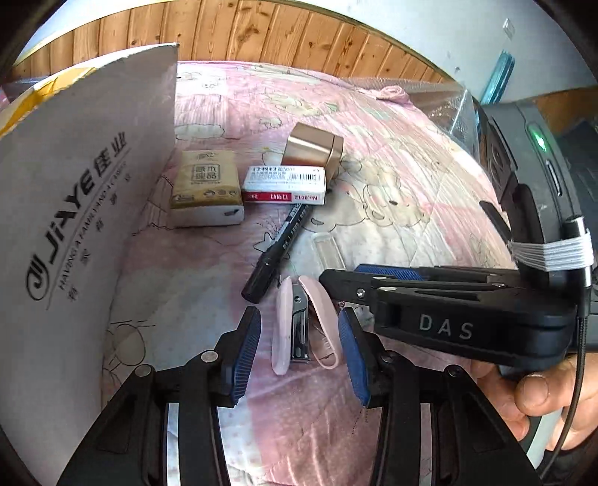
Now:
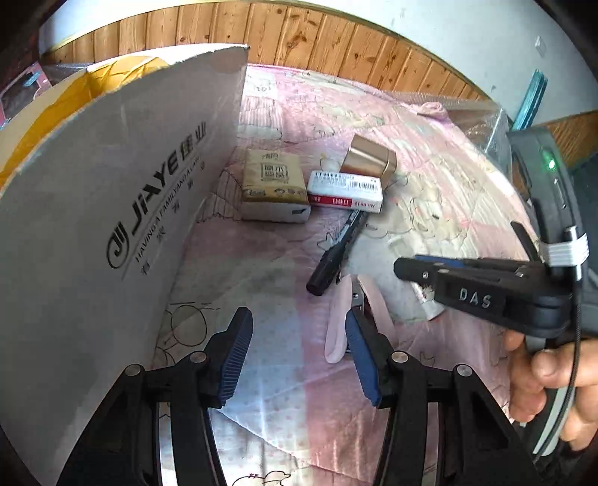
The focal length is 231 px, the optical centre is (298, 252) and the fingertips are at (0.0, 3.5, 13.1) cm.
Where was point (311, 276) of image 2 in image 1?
[246, 282]
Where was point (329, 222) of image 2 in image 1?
[267, 220]
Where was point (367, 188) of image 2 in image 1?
[308, 179]
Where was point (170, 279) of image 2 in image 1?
[107, 298]
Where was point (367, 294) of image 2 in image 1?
[311, 297]
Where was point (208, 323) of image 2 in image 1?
[146, 341]
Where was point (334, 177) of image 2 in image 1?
[273, 171]
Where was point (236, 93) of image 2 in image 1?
[164, 95]
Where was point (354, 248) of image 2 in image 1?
[296, 246]
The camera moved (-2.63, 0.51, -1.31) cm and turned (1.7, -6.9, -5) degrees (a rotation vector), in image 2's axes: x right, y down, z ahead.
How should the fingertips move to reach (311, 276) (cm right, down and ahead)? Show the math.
In image 1: (246, 282)
Lens distortion: small
Corrected for the turn = (246, 282) rotated by (-1.7, 6.9, 5) degrees = (272, 285)
Parallax in x = 272 - 311 = -39 px
Pixels from centre = 272 - 298 = -26 px
Depth = (focal length * move right - pixels from centre * move ahead) / parallax = (231 * (-2.63) - (-26) * (-1.31)) / (-39) = (-607.53 - 34.06) / (-39) = -641.59 / (-39) = 16.5 cm
Right of the camera = (x - centre x) * depth / focal length = (311 - 298) * 16.5 / 231 = 0.9 cm
Down from the camera = (y - centre y) * depth / focal length = (276 - 252) * 16.5 / 231 = 1.7 cm
From the fingertips = (right, down, depth) - fingertips = (0.9, 1.7, 16.5) - (0.0, 3.5, 13.1) = (0.9, -1.8, 3.4) cm
Is that point where the fingertips would close? no
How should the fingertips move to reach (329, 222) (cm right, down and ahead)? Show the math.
In image 1: (267, 220)
Lens distortion: small
Corrected for the turn = (267, 220) rotated by (-1.7, 6.9, 5) degrees = (298, 226)
Parallax in x = 298 - 329 = -31 px
Pixels from centre = 298 - 298 = 0 px
Depth = (focal length * move right - pixels from centre * move ahead) / parallax = (231 * (-2.63) - 0 * (-1.31)) / (-31) = (-607.53 - 0) / (-31) = -607.53 / (-31) = 19.6 cm
Right of the camera = (x - centre x) * depth / focal length = (329 - 298) * 19.6 / 231 = 2.6 cm
Down from the camera = (y - centre y) * depth / focal length = (222 - 252) * 19.6 / 231 = -2.5 cm
From the fingertips = (right, down, depth) - fingertips = (2.6, -2.5, 19.6) - (0.0, 3.5, 13.1) = (2.6, -6.0, 6.5) cm
Is that point where the fingertips would close? no
